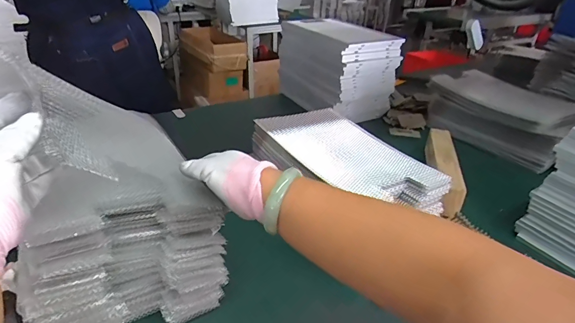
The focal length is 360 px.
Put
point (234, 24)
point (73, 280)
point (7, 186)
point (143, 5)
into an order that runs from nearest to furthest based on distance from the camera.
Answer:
point (7, 186), point (73, 280), point (143, 5), point (234, 24)

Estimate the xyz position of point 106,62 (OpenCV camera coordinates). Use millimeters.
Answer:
(-548, -298, 1088)

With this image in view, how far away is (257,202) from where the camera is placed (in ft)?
1.210

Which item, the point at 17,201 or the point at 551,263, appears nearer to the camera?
the point at 17,201

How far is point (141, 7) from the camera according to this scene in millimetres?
2022

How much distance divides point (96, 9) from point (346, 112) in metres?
0.784

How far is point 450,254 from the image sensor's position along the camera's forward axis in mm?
293

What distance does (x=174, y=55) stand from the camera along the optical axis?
104.03 inches

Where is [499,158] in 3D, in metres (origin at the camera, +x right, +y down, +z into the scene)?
(0.545, -0.008, 0.924)

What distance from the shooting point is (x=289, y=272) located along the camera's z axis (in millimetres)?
532

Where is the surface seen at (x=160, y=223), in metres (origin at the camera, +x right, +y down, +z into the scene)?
(-0.154, 0.076, 0.437)

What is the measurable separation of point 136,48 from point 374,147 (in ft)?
2.873

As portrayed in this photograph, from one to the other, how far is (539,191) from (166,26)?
2.614 meters

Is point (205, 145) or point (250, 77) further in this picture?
point (250, 77)

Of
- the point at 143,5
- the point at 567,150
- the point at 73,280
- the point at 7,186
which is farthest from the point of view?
the point at 143,5

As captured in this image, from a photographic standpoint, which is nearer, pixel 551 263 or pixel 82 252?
pixel 82 252

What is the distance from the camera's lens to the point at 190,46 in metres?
2.604

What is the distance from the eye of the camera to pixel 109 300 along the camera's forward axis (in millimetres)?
412

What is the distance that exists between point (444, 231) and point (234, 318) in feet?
1.102

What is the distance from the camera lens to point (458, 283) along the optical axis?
28.4 cm

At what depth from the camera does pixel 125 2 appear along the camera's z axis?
1139 millimetres

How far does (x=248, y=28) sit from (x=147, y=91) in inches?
54.35

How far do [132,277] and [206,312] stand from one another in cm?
12.6
